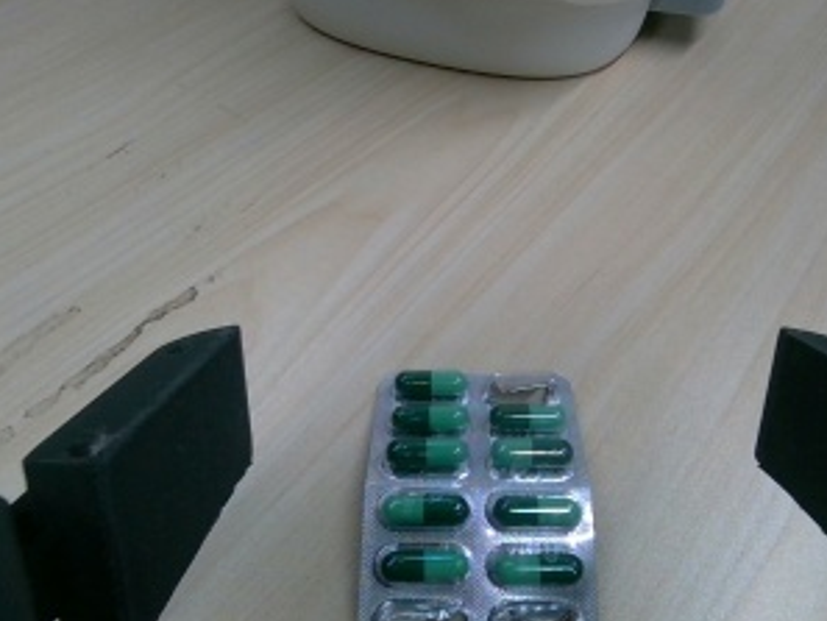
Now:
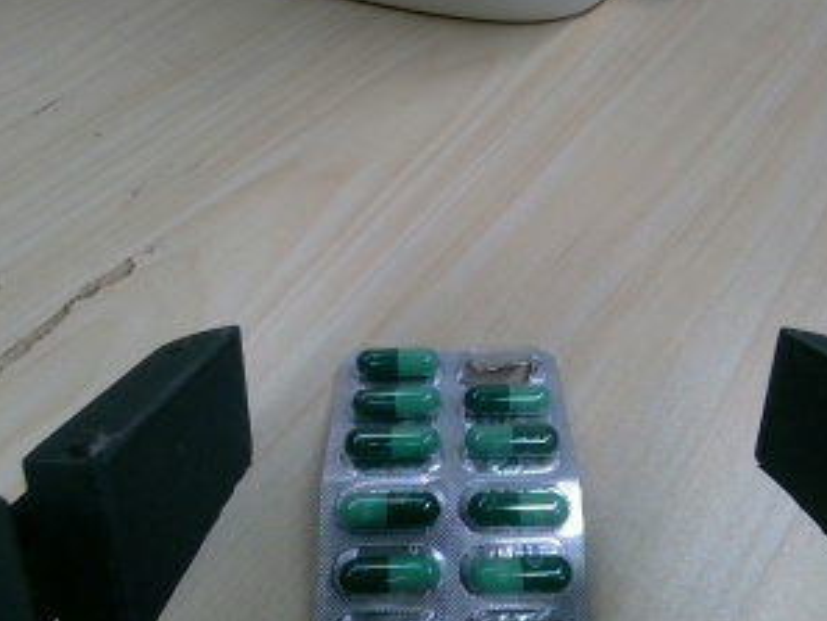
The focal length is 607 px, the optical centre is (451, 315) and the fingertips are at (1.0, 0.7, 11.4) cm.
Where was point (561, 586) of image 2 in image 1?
[573, 580]
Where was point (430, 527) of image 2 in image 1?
[459, 526]
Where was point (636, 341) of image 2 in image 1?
[643, 368]
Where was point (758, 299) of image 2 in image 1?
[754, 332]
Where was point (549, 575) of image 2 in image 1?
[564, 569]
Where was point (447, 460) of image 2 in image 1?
[475, 469]
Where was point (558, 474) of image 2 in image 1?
[572, 483]
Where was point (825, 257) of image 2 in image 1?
[816, 296]
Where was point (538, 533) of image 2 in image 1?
[555, 533]
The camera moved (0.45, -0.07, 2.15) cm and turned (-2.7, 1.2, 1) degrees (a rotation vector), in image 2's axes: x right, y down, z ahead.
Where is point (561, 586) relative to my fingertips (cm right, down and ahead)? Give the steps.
Same point in image 1: (573, 580)
Lens distortion: small
Corrected for the turn = (573, 580) rotated by (2.7, -1.2, -1) degrees = (562, 544)
Parallax in y = 544 - 586 = -42 px
Pixels from centre = 544 - 315 = 229 px
Depth = (focal length * move down - pixels from centre * move ahead) / parallax = (607 * (-0.07) - 229 * 2.15) / (-42) = (-42.49 - 492.35) / (-42) = -534.84 / (-42) = 12.7 cm
Right of the camera = (x - centre x) * depth / focal length = (561 - 451) * 12.7 / 607 = 2.3 cm
Down from the camera = (y - centre y) * depth / focal length = (586 - 315) * 12.7 / 607 = 5.7 cm
Offset = (right, down, depth) - fingertips = (2.3, 5.7, 12.7) - (1.0, 0.7, 11.4) = (1.3, 5.0, 1.3) cm
Would closing now pinch that exact spot? no
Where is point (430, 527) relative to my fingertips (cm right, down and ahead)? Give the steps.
Same point in image 1: (459, 526)
Lens distortion: small
Corrected for the turn = (459, 526) rotated by (2.7, -1.2, -1) degrees = (450, 494)
Parallax in y = 494 - 527 = -33 px
Pixels from centre = 494 - 315 = 179 px
Depth = (focal length * move down - pixels from centre * move ahead) / parallax = (607 * (-0.07) - 179 * 2.15) / (-33) = (-42.49 - 384.85) / (-33) = -427.34 / (-33) = 12.9 cm
Right of the camera = (x - centre x) * depth / focal length = (430 - 451) * 12.9 / 607 = -0.4 cm
Down from the camera = (y - centre y) * depth / focal length = (527 - 315) * 12.9 / 607 = 4.5 cm
Offset = (right, down, depth) - fingertips = (-0.4, 4.5, 12.9) - (1.0, 0.7, 11.4) = (-1.4, 3.8, 1.5) cm
Would closing now pinch that exact spot? no
